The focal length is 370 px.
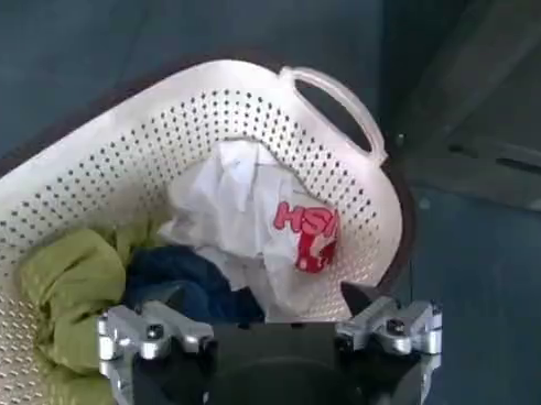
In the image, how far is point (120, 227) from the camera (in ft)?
1.340

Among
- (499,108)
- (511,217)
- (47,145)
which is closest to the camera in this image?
(47,145)

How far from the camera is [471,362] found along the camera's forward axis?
0.484m

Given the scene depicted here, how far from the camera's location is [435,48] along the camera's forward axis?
455 mm

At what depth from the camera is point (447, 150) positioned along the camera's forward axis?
20.01 inches

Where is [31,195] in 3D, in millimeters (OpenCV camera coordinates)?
(-215, -6, 314)

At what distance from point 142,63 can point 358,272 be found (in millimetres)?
530

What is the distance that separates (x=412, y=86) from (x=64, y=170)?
44.8 centimetres

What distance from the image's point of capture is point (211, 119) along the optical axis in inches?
16.00

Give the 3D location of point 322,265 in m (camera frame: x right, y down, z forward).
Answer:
(0.058, 0.071, 0.411)

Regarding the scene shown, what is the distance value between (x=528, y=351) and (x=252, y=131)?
1.533ft

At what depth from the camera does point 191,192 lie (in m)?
0.431

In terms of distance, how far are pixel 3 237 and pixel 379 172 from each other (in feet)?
1.122

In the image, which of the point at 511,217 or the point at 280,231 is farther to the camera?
the point at 511,217

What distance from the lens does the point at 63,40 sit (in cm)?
64.4

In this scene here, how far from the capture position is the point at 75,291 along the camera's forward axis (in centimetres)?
33.2

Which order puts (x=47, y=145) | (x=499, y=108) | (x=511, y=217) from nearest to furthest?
(x=47, y=145) → (x=499, y=108) → (x=511, y=217)

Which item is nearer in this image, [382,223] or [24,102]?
[382,223]

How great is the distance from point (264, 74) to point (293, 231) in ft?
0.557

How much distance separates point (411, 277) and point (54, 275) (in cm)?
44.7

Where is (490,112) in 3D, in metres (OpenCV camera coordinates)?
(0.256, -0.104, 0.436)

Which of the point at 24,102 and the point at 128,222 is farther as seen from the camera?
the point at 24,102

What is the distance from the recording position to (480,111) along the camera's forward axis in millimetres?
440
